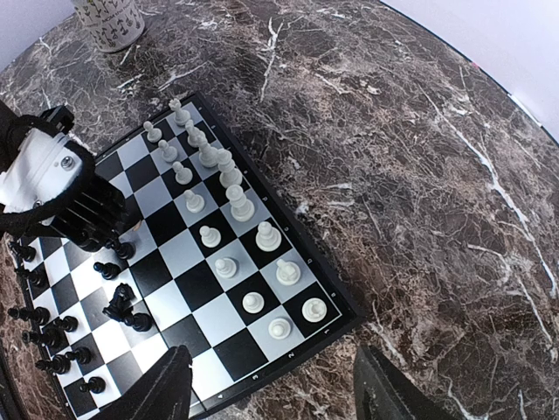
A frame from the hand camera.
### Depth-wise, the point at (150, 114) or the point at (412, 185): which comes first?
the point at (412, 185)

### Judge whether the point at (446, 383) lies more than 150 mm away from the camera.
yes

### Tell me how far into the scene the point at (196, 150) sits, measured from the camera. Answer in mm.
274 mm

### Report the depth value at the point at (19, 319). Answer in mm.
242 mm

